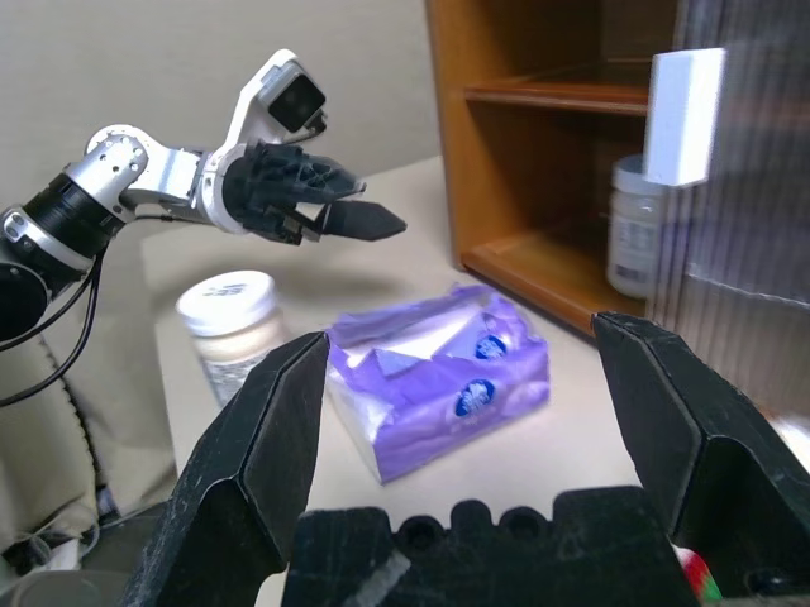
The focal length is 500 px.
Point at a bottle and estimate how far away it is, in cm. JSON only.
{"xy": [232, 315], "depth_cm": 27.3}
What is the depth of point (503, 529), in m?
0.06
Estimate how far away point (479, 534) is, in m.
0.06
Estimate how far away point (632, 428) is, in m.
0.09
